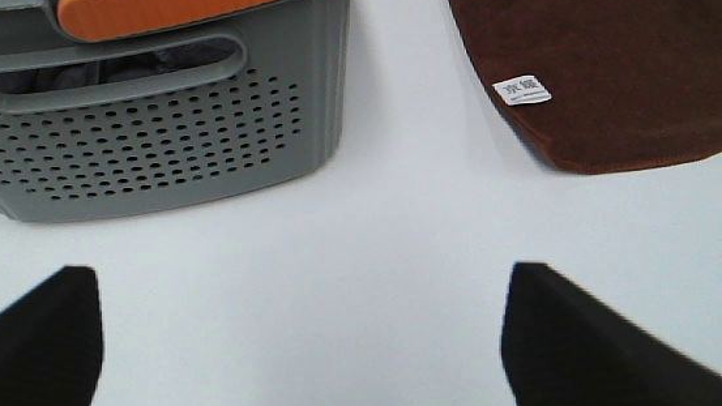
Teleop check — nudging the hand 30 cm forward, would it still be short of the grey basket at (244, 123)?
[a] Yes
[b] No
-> [b]
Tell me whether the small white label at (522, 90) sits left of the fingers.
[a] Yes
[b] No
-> [b]
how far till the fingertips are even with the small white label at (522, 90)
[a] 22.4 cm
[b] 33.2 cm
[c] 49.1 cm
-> [b]
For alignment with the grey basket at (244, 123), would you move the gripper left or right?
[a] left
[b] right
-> [a]
